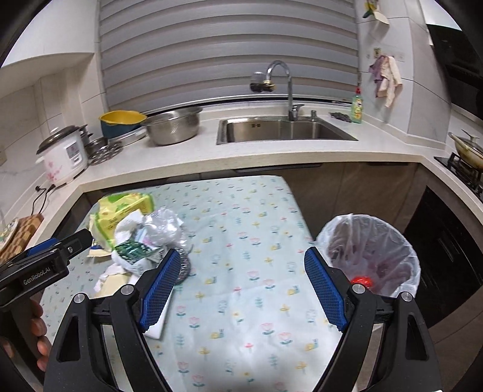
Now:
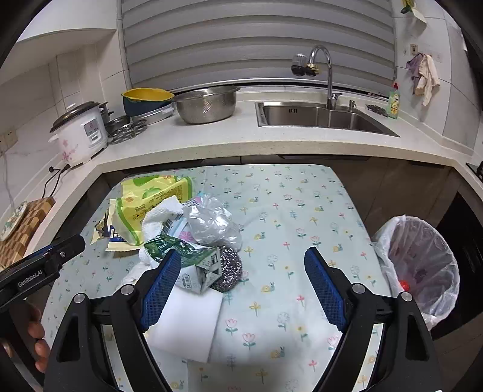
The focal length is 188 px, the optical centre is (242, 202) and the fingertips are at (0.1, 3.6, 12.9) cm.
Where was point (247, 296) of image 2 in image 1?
[194, 287]
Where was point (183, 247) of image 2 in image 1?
[143, 249]
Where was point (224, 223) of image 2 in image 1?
[173, 229]
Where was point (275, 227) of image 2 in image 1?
[221, 232]
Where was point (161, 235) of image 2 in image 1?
[128, 241]
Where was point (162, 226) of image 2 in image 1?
[130, 234]
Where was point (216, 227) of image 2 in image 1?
[166, 231]
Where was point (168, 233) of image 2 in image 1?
[135, 239]
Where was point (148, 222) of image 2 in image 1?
[119, 231]
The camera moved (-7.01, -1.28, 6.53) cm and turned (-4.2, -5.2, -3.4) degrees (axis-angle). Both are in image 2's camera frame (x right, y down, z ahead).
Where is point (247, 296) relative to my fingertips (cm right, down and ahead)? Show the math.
Match in image 1: (194, 287)
Lens distortion: too large to triangulate
Estimated depth ≈ 24.1 cm
Right of the camera ≈ 0.7 cm
Down from the camera ≈ 13.2 cm
Offset = (right, down, depth) - fingertips = (0.7, 13.2, 24.1) - (0.1, 3.6, 12.9) = (0.6, 9.6, 11.2) cm
Would the fingertips close on that exact spot? no
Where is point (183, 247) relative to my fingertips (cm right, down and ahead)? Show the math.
Match in image 1: (143, 249)
Lens distortion: too large to triangulate
Estimated depth ≈ 25.2 cm
Right of the camera ≈ -8.5 cm
Down from the camera ≈ 6.4 cm
Offset = (right, down, depth) - fingertips = (-8.5, 6.4, 25.2) - (0.1, 3.6, 12.9) = (-8.6, 2.8, 12.3) cm
Would the fingertips close on that exact spot? no
